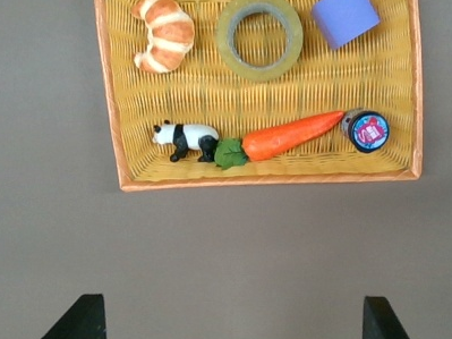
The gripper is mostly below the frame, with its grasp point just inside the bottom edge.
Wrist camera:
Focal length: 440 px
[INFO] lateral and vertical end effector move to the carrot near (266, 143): right by 0.6 inches, up by 1.7 inches
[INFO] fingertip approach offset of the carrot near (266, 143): 17.1 inches
